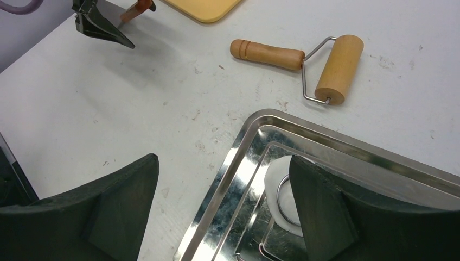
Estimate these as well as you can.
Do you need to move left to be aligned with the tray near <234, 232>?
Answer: No
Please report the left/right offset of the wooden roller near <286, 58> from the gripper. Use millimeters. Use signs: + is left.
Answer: -88
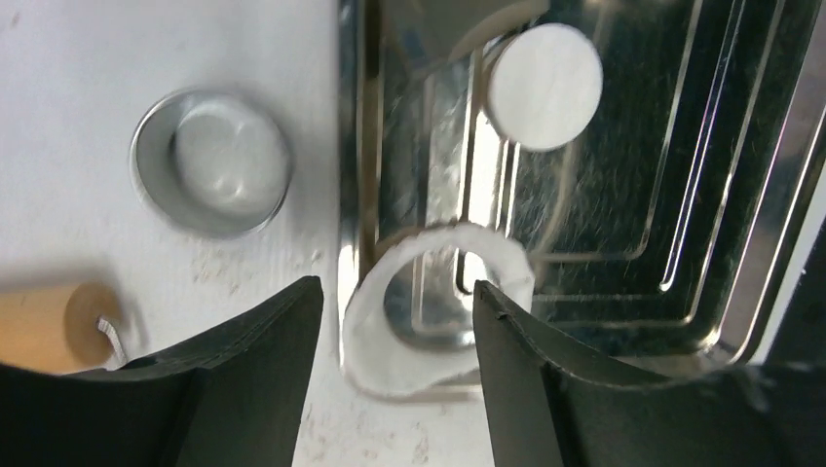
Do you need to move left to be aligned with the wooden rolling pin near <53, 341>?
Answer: Yes
